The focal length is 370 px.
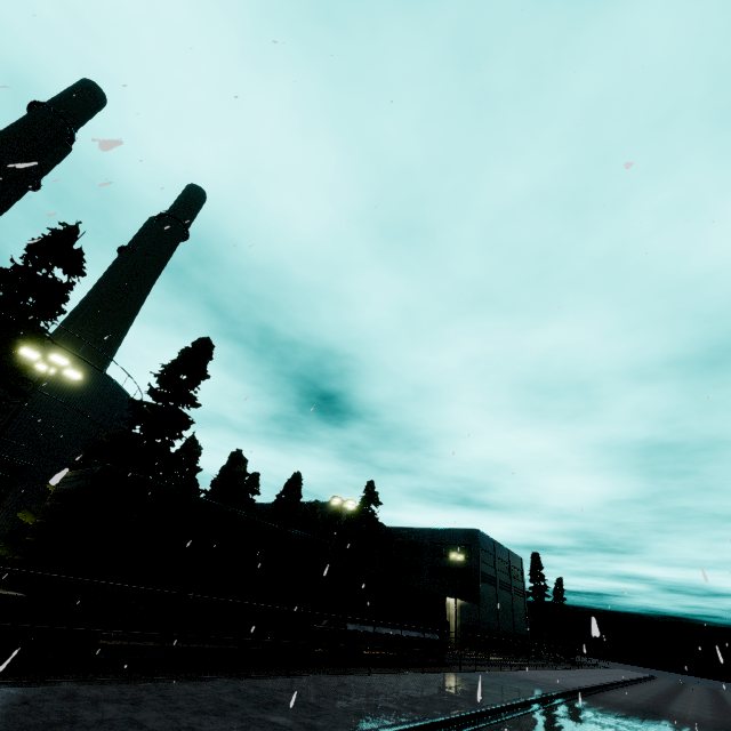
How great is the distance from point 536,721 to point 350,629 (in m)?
8.47

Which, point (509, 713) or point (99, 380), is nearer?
point (509, 713)

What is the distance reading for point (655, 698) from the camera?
1177 inches

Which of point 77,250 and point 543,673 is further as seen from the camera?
point 543,673

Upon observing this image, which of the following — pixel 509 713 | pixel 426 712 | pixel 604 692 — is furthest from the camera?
pixel 604 692

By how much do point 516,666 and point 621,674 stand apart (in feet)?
100

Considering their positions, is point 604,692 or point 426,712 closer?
point 426,712

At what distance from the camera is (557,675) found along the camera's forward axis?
3228cm

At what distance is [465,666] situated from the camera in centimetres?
2662

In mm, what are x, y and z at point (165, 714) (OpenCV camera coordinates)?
(-4158, 7238, 7582)

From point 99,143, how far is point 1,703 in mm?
10990

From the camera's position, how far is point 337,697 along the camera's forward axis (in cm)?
1146

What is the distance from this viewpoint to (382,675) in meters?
16.9

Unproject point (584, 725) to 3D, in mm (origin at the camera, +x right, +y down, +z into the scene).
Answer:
(8934, 14720, 14930)

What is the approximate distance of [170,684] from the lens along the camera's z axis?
32.1ft

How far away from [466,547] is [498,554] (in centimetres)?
1018

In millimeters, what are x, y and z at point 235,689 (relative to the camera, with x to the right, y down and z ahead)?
(-3691, 9219, 10406)

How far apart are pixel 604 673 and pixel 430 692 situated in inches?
1965

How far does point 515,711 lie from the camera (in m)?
15.2

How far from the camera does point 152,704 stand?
8062mm

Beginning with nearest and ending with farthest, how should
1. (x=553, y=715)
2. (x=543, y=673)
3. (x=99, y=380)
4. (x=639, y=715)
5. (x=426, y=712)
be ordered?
1. (x=426, y=712)
2. (x=553, y=715)
3. (x=639, y=715)
4. (x=99, y=380)
5. (x=543, y=673)

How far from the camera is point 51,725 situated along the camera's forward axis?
6195 millimetres

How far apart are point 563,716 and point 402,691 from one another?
26.6 feet
